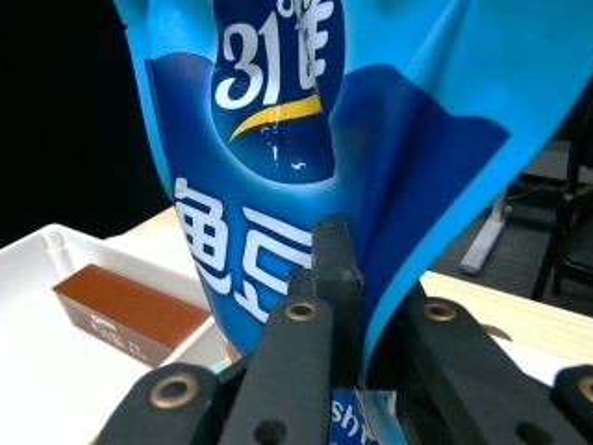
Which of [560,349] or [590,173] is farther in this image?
[590,173]

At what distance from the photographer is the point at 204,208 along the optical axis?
14.3cm

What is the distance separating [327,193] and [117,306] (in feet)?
1.140

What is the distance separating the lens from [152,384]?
0.059 m

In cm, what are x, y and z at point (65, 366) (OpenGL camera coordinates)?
(-22.8, -14.2, -40.4)

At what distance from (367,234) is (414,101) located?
0.026 meters

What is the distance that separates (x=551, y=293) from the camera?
1.252 metres

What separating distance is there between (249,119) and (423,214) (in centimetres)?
7.0

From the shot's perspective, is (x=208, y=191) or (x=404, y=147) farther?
(x=208, y=191)

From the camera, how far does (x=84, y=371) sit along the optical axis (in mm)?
395

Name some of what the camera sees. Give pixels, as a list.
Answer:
- blue snack bag (365, 119)

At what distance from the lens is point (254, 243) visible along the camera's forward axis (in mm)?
132

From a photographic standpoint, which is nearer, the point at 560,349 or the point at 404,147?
the point at 404,147

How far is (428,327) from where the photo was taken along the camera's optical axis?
0.223 feet

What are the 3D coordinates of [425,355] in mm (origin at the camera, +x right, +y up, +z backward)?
(21, -21, -64)

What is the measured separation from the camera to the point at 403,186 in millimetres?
71

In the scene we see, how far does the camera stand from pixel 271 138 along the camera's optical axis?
0.115m
